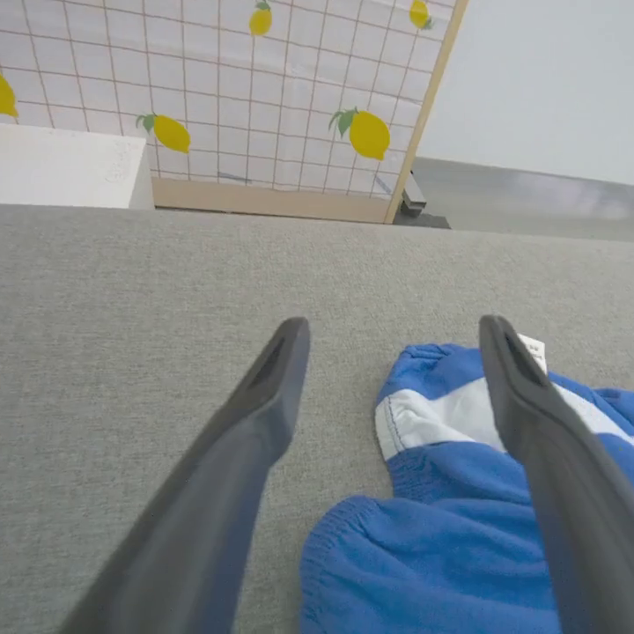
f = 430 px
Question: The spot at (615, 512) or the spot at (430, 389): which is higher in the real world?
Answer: The spot at (615, 512)

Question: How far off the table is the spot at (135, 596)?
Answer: Approximately 12.0 centimeters

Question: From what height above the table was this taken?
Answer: Approximately 18.8 centimeters

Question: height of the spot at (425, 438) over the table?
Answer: Approximately 2.5 centimeters

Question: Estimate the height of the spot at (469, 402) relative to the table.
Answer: Approximately 3.2 centimeters

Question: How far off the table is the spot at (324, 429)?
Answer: Approximately 0.0 centimeters

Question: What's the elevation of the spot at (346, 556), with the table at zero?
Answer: Approximately 3.6 centimeters

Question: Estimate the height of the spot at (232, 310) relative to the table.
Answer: Approximately 0.0 centimeters

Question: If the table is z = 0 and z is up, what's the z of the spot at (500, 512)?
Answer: Approximately 3.6 centimeters

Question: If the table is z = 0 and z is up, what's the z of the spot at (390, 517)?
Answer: Approximately 3.6 centimeters

